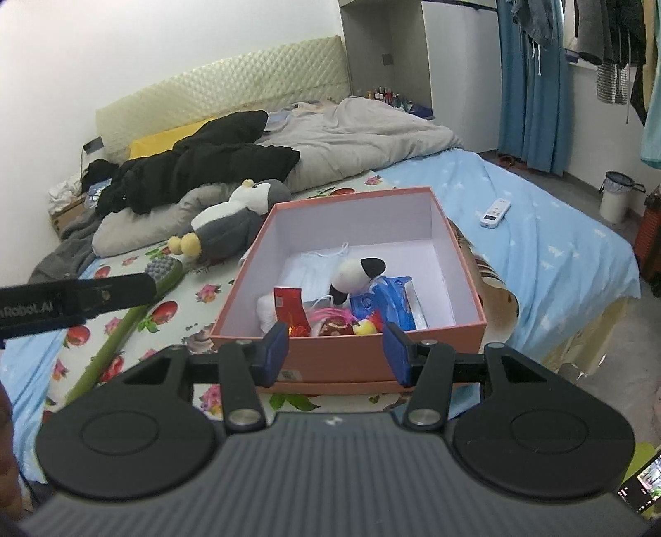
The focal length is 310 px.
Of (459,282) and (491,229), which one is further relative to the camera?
(491,229)

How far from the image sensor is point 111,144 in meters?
1.62

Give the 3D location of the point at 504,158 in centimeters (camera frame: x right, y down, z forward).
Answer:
(139.3, -80.9, 219.1)

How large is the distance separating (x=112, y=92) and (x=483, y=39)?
2696 millimetres

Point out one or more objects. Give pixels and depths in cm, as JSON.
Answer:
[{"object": "white remote", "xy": [495, 212], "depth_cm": 63.9}, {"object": "blue sheet", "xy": [537, 231], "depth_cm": 56.7}]

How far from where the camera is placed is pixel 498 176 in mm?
810

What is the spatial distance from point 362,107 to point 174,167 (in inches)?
34.81

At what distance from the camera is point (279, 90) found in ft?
6.08

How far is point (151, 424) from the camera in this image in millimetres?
47

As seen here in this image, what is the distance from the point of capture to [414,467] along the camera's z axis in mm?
42

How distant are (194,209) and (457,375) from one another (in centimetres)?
86.2

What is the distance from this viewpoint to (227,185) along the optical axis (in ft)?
2.68

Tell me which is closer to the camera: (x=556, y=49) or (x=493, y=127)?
(x=556, y=49)

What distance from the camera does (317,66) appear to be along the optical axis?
1843mm

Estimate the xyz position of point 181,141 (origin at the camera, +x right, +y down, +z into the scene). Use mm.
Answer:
(-588, -433, 1001)

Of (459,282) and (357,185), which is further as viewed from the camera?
(357,185)

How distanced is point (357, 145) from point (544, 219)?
62.7cm

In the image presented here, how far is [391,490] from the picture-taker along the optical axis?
0.04 m
